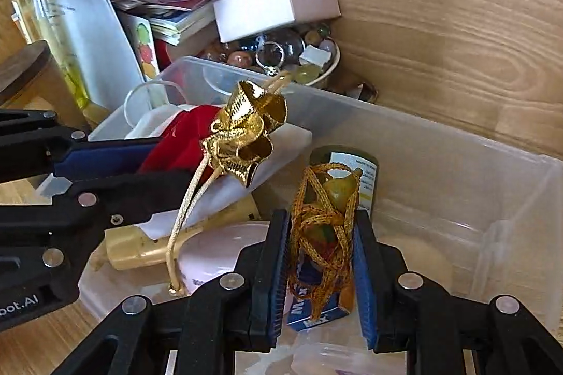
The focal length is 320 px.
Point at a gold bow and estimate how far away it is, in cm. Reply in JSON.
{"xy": [236, 147], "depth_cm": 11.9}
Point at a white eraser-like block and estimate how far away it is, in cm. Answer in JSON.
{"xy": [283, 0], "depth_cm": 19.3}
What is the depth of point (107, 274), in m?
0.172
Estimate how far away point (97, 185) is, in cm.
9.2
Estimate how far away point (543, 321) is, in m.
0.082
